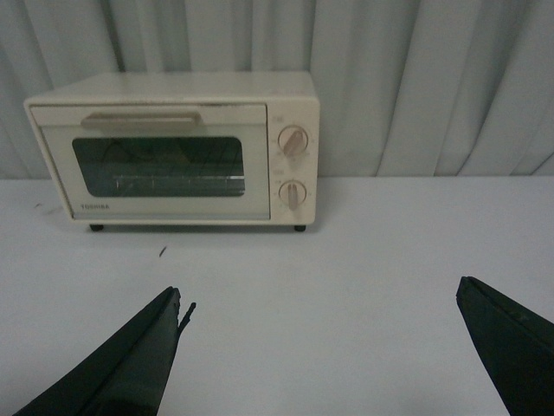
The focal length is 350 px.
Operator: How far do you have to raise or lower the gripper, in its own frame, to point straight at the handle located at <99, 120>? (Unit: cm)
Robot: Down: 4.4 cm.
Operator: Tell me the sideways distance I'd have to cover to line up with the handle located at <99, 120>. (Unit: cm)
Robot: Left: 22.9 cm.
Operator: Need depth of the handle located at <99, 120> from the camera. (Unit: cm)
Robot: 42.2 cm.
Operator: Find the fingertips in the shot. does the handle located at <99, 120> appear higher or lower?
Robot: Higher.
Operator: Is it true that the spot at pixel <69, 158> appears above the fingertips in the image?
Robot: Yes.
